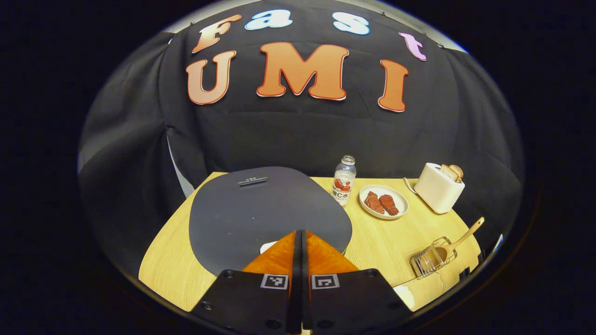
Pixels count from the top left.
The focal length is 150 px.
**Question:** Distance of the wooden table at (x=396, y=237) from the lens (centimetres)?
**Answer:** Roughly 32.6 cm from the viewpoint.

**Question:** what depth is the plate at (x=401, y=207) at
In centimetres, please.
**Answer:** Close to 44.2 cm.

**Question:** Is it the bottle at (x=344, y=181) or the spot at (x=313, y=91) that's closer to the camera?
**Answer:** The bottle at (x=344, y=181) is the nearer one.

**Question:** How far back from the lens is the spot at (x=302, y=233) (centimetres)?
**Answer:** Looks like 13.9 cm.

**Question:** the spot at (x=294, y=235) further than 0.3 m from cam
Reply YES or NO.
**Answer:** NO

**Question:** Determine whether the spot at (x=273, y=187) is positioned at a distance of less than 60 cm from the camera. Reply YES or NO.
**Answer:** YES

